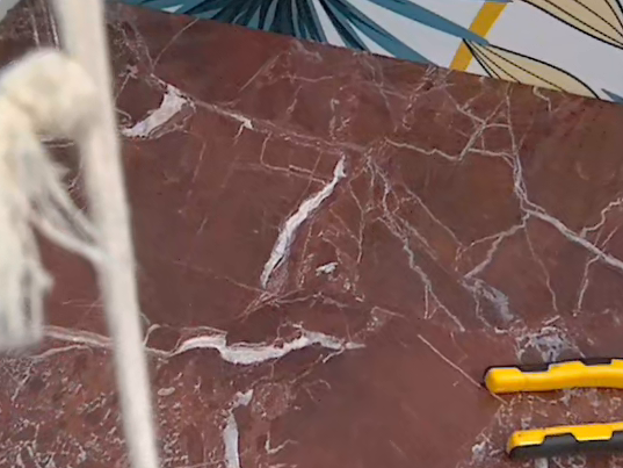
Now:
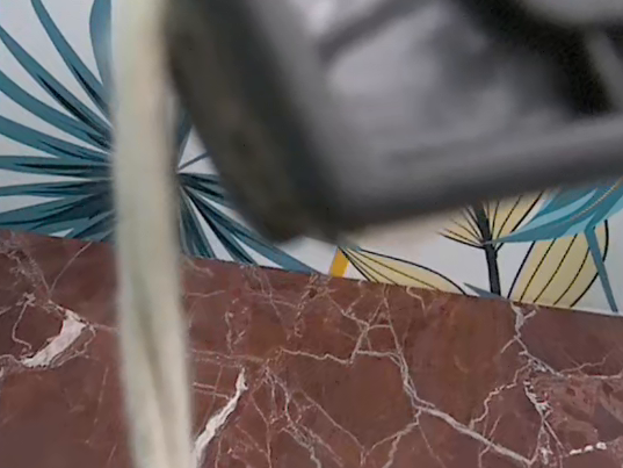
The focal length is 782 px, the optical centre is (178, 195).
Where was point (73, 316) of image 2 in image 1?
[175, 91]
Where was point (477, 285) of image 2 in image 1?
[616, 91]
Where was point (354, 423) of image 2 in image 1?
[455, 219]
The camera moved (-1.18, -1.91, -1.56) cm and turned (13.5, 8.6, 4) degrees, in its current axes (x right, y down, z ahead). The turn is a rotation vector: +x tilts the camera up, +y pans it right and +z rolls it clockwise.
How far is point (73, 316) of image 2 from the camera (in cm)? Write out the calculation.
Match in image 1: (175, 91)
Lens distortion: small, but non-square pixels can throw off triangulation
Depth ≈ 66.1 cm
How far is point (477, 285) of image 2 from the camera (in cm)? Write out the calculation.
Match in image 1: (616, 91)
Lens distortion: small, but non-square pixels can throw off triangulation
Depth ≈ 73.6 cm
